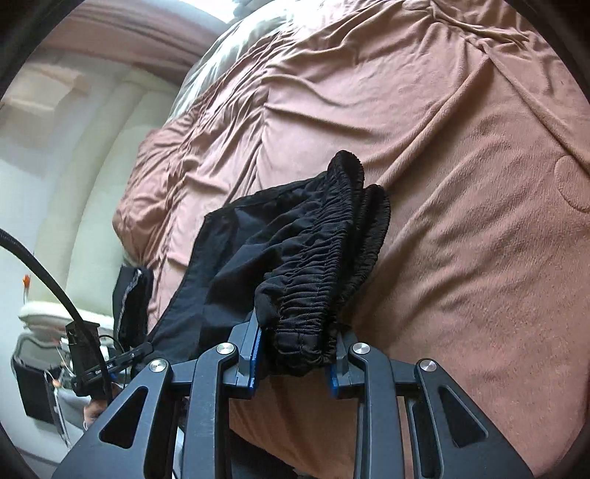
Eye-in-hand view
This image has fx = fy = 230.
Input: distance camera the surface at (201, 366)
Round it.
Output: 7 cm
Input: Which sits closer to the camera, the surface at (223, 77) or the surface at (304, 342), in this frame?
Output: the surface at (304, 342)
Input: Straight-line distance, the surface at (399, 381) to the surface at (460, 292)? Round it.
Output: 9 cm
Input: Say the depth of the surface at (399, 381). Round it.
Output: 7 cm
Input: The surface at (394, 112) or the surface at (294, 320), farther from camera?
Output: the surface at (394, 112)
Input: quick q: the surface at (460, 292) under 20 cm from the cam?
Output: yes
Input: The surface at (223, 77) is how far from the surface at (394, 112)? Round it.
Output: 63 cm
